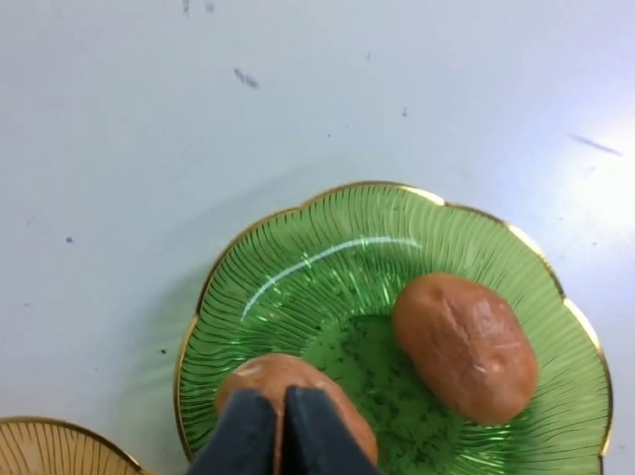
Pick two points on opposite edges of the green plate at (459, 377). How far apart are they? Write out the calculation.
True size ~ 24.6 cm
Endpoints: (204, 289), (610, 429)
Size in pixels = sqrt((610 - 204)**2 + (429 - 289)**2) = 429 px
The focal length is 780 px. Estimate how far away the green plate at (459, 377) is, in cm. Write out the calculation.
Depth = focal length * true size / size in pixels = 780 * 24.6 / 429 = 44.7 cm
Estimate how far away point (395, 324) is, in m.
0.455
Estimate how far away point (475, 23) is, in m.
0.581
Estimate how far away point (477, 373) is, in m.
0.421
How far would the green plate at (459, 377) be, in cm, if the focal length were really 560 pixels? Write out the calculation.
Depth = focal length * true size / size in pixels = 560 * 24.6 / 429 = 32.1 cm
